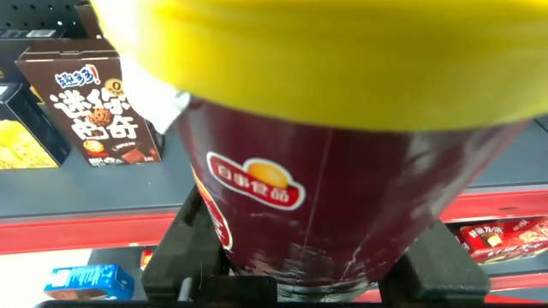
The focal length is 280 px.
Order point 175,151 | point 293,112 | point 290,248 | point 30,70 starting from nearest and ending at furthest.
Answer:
point 293,112 → point 290,248 → point 30,70 → point 175,151

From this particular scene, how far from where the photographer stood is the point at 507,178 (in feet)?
1.25

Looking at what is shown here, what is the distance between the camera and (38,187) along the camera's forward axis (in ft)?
1.12

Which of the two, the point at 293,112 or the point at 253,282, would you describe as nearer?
the point at 293,112

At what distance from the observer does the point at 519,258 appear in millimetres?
712

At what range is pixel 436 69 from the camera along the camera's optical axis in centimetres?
3.3

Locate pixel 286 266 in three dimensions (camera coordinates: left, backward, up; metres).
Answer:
(-0.003, -0.068, -0.027)

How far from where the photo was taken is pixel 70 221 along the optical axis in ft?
1.05

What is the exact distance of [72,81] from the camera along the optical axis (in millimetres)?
273

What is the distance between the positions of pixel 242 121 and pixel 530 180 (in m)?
0.48

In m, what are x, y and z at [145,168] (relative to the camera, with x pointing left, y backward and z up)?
(0.164, -0.364, -0.019)

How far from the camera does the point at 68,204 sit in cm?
32.8

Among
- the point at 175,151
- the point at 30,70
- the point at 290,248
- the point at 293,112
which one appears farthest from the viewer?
the point at 175,151

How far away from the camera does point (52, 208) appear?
0.32 m

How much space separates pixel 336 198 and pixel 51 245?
40.0 cm

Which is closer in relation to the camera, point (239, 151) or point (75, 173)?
point (239, 151)

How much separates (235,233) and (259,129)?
33 millimetres

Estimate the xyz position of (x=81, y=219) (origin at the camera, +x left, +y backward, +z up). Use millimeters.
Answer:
(219, -321, -74)

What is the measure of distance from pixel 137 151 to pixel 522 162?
1.696 ft

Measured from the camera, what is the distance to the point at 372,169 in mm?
43

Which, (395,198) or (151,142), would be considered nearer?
(395,198)

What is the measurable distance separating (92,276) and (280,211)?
693mm

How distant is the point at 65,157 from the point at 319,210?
0.42 m
